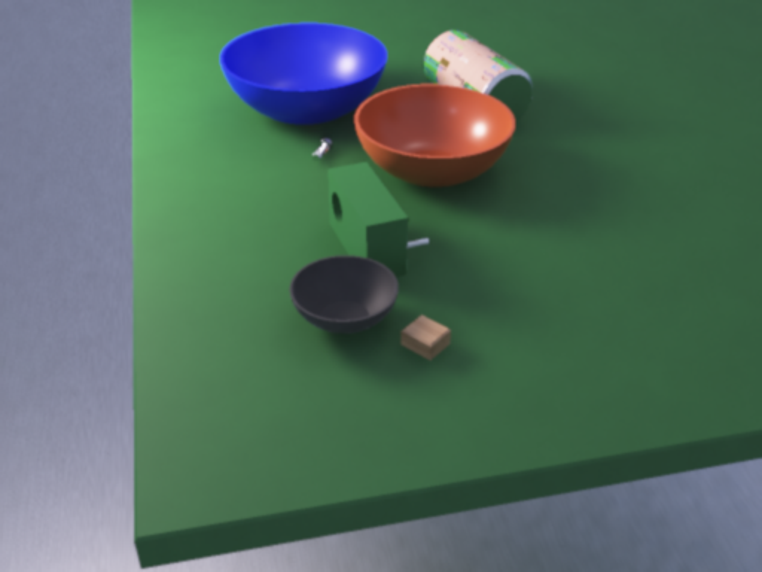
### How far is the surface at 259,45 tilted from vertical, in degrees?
20°

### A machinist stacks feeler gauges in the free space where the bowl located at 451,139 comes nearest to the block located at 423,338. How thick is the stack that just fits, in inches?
6.8 inches

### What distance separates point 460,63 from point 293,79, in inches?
7.7 inches

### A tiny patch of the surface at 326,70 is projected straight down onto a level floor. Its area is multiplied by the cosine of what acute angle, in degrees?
44°

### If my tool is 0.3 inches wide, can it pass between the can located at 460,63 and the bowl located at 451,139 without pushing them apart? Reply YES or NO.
YES

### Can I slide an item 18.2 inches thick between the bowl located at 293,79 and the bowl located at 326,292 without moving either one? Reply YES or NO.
NO

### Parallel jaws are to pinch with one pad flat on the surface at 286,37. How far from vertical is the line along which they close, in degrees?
72°

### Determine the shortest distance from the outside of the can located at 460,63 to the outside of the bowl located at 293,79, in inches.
2.1 inches

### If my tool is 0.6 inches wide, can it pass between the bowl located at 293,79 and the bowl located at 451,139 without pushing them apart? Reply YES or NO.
YES

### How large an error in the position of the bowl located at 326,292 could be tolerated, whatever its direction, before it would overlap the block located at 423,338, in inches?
0.6 inches

